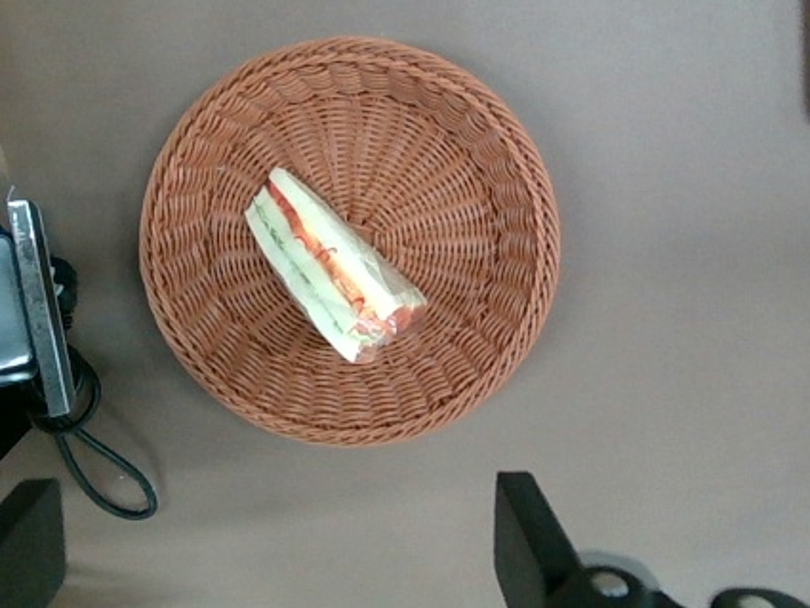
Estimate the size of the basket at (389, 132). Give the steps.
True size ≈ 29.0 cm
Edge pixels: (141, 242), (557, 242)
Apparent size = 557 - 141 = 416 px
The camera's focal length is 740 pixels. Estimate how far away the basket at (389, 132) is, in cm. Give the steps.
Distance = focal length * true size / apparent size = 740 * 29.0 / 416 = 51.6 cm
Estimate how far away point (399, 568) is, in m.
0.636
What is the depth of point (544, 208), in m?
0.513
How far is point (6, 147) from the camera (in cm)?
55.1
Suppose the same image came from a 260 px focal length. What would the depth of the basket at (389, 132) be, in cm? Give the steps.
Distance = focal length * true size / apparent size = 260 * 29.0 / 416 = 18.1 cm
